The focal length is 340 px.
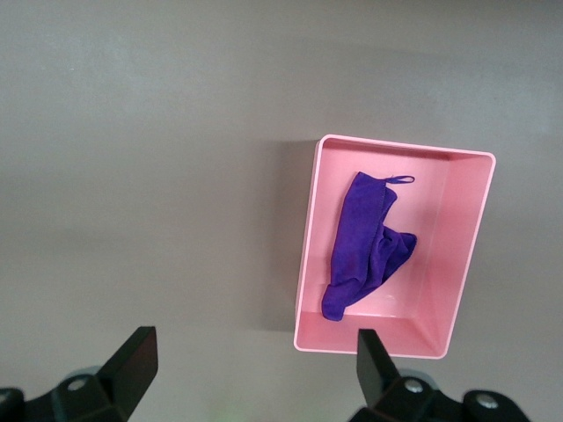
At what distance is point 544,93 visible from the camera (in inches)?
20.97

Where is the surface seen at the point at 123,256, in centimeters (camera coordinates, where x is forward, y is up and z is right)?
(56.9, -7.4, -26.9)

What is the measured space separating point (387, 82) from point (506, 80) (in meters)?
0.188

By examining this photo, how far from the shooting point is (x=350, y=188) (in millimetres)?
553

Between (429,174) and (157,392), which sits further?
(157,392)

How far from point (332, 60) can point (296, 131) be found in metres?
0.118

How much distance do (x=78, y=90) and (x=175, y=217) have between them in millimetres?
236

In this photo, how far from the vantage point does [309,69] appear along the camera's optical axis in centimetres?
51.1

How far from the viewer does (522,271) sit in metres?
0.605

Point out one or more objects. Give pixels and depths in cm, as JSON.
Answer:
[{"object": "pink bin", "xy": [456, 265], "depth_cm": 50.8}, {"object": "cloth", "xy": [361, 251], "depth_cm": 56.7}]

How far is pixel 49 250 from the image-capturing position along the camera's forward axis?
562 mm

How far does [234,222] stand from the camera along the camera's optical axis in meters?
0.563

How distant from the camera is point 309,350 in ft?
1.686

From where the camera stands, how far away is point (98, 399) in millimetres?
99

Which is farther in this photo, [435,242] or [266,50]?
[435,242]

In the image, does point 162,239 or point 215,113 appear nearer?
point 215,113

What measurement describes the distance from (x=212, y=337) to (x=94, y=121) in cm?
41.0

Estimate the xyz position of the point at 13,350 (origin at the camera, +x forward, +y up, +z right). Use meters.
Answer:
(0.604, -0.247, -0.483)
